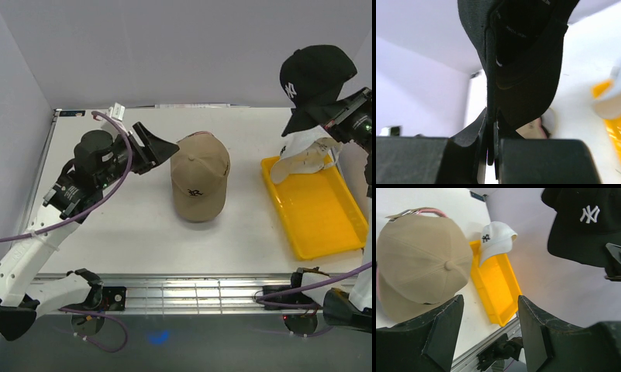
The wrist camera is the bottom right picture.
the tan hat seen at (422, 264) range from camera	0.25m.
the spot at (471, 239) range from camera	0.69m.
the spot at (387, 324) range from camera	0.37m.
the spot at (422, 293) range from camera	0.27m.
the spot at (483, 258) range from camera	0.57m.
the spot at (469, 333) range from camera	0.56m.
